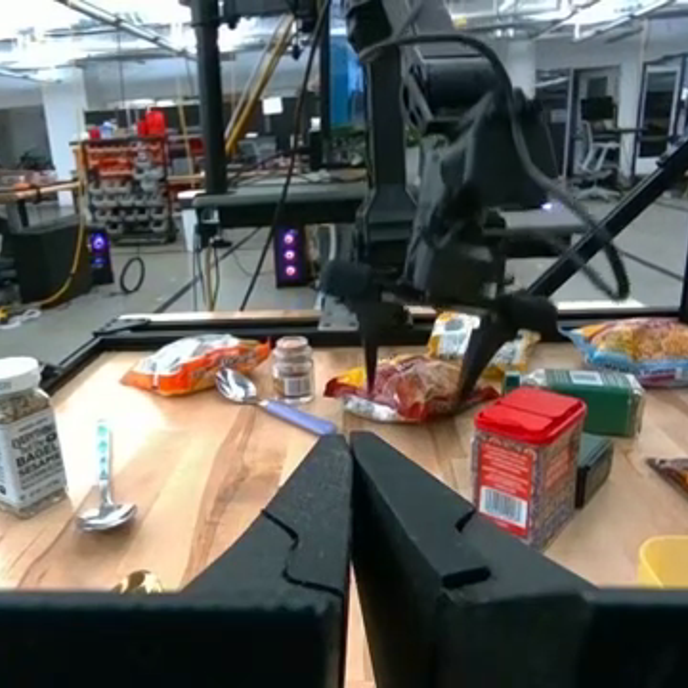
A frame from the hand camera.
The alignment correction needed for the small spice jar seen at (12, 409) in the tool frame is 20.3cm to the left and 13.0cm down.
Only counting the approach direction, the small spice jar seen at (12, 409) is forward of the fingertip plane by 29.0cm.
